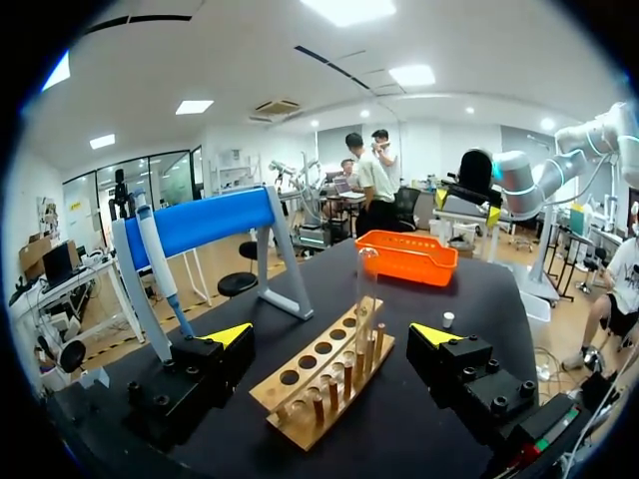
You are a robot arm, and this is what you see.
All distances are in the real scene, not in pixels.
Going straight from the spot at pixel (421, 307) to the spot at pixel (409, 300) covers 3.8cm.
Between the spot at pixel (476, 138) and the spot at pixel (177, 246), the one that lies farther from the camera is the spot at pixel (476, 138).
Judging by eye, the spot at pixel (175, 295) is 21.2cm from the camera.
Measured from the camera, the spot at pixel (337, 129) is 549.5cm away.
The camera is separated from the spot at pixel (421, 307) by 43.6cm.
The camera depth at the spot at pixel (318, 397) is 18.5cm.
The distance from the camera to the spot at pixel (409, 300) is 46.7cm.
